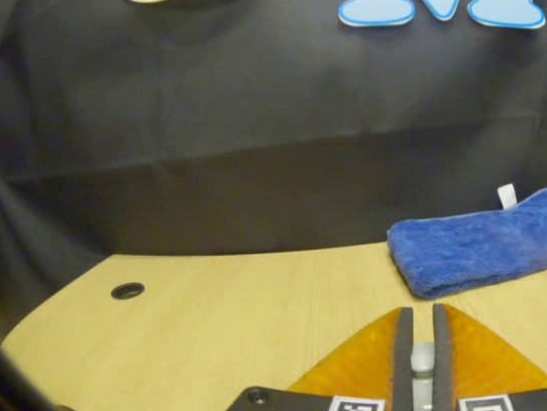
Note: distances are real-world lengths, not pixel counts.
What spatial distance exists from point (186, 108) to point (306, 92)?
0.658 ft

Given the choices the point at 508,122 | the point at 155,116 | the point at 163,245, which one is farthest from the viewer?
the point at 163,245

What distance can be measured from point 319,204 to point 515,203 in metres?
0.337

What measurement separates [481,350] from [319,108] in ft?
1.433

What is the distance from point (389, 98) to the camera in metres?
0.434

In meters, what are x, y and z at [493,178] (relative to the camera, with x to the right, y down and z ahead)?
(0.352, -0.046, 0.432)

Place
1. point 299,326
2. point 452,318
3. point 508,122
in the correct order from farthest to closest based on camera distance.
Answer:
point 508,122 > point 299,326 > point 452,318

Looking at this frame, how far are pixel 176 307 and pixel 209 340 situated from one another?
3.87 inches

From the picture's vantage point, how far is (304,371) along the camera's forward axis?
9.72 inches

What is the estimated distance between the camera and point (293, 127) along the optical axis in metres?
0.476

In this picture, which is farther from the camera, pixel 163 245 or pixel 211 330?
pixel 163 245

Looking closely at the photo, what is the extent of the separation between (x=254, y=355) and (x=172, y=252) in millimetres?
354

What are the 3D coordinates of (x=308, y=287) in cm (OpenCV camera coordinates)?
(3.8, 11.8, 40.4)

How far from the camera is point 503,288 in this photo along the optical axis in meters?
0.278

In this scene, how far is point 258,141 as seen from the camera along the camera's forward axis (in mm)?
493

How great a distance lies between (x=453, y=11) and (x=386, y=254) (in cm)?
45.8

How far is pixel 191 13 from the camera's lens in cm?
46.2

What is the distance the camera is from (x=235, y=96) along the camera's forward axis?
48.2cm

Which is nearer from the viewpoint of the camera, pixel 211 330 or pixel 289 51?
pixel 211 330

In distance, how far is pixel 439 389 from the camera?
7.1 cm

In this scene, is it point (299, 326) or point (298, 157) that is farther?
point (298, 157)

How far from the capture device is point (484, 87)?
39.2 centimetres

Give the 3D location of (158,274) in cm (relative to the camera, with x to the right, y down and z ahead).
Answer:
(-20.3, 12.8, 51.2)
